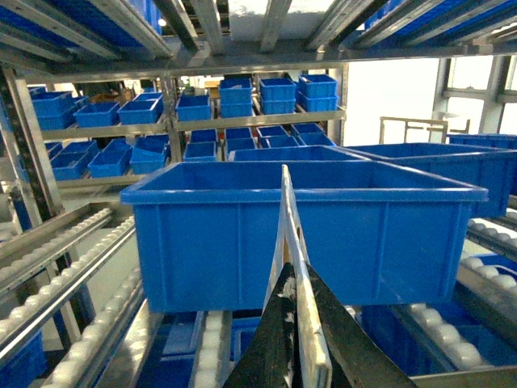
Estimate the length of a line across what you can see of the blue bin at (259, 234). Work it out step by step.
Real size: about 43.3 cm
Edge pixels: (138, 238), (466, 229)
Apparent size = sqrt((466 - 138)^2 + (238 - 229)^2) = 328 px
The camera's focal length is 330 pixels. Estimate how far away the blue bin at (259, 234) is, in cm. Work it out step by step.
Depth = focal length * real size / apparent size = 330 * 43.3 / 328 = 43.6 cm
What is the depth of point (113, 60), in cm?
100.1
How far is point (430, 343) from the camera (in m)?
0.420
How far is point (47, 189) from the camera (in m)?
0.973
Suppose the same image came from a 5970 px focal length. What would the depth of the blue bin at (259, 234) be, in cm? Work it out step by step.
Depth = focal length * real size / apparent size = 5970 * 43.3 / 328 = 788.1 cm
